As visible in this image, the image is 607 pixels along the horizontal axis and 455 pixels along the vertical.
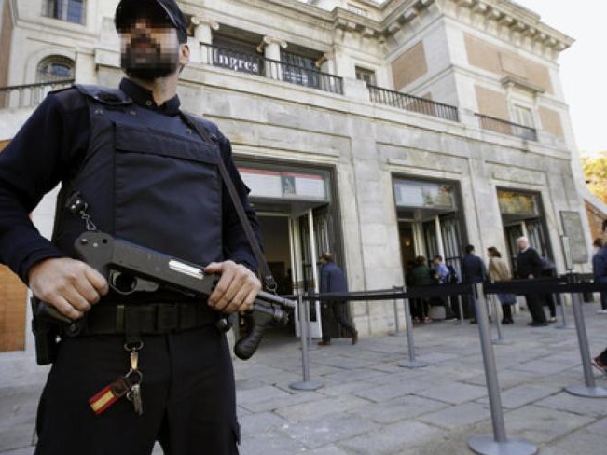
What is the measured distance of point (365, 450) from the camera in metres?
2.90

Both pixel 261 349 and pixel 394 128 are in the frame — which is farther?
pixel 394 128

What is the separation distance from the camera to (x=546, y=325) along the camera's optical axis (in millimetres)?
9293

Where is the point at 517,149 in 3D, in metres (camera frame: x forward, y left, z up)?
(13.79, -7.51, 2.75)

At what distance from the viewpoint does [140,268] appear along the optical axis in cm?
110

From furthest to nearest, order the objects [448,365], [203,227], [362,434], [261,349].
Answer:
[261,349] > [448,365] > [362,434] > [203,227]

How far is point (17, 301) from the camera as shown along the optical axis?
6.35 m

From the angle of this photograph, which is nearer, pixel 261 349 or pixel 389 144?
pixel 261 349

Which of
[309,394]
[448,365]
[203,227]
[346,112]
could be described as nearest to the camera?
[203,227]

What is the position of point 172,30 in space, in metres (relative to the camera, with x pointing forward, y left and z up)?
(1.36, 0.47, 0.71)

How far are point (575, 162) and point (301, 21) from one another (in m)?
14.8

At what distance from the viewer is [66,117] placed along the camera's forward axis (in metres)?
1.24

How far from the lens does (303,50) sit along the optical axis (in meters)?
17.6

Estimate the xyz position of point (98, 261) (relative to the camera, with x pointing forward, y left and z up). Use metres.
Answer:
(1.04, 0.56, -0.09)

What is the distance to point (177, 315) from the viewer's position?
120 centimetres

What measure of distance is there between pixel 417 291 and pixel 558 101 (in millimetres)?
20601

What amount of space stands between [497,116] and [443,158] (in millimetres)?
6975

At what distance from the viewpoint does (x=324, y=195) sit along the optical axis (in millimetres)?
9419

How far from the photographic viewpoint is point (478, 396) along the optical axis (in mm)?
4082

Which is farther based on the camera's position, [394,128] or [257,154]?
[394,128]

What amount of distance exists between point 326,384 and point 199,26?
572 inches

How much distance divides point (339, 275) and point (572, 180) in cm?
1222

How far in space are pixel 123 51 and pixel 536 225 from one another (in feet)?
51.6
